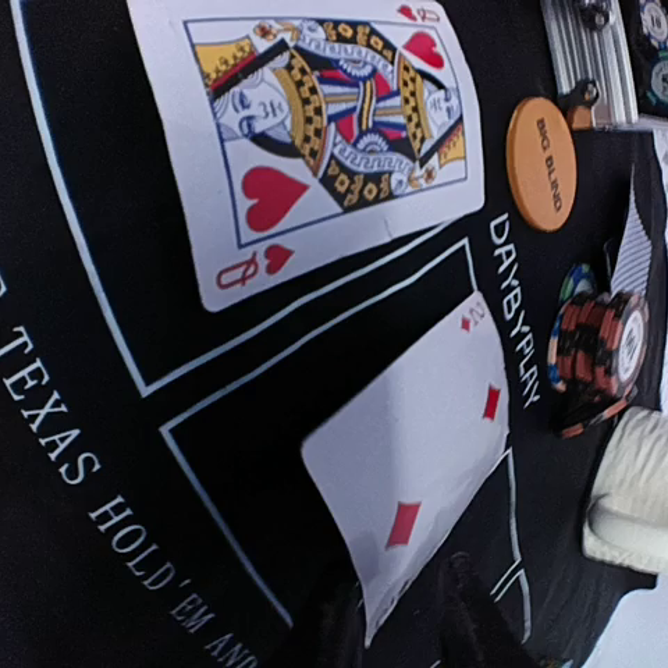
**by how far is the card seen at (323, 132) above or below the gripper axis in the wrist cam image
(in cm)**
up 8.5 cm

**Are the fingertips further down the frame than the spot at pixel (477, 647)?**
no

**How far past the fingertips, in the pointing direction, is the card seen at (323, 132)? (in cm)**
3.1 cm

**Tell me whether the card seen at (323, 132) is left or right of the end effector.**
left

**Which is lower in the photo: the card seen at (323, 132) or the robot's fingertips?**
the robot's fingertips

